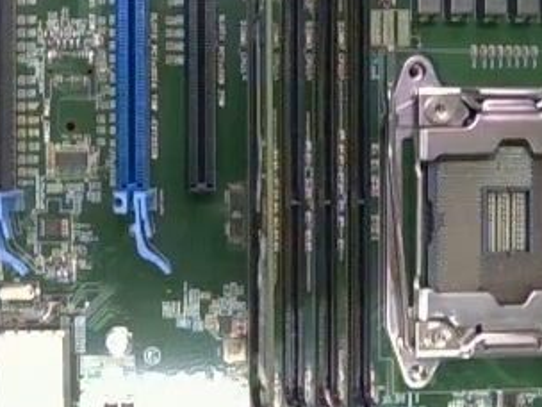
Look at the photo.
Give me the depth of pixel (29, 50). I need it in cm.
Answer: 21.2 cm
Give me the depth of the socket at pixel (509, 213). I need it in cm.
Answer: 22.3 cm
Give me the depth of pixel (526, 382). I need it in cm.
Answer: 22.9 cm
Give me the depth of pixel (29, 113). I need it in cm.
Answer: 21.2 cm
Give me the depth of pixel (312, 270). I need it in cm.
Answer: 22.0 cm
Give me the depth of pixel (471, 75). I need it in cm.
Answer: 22.3 cm
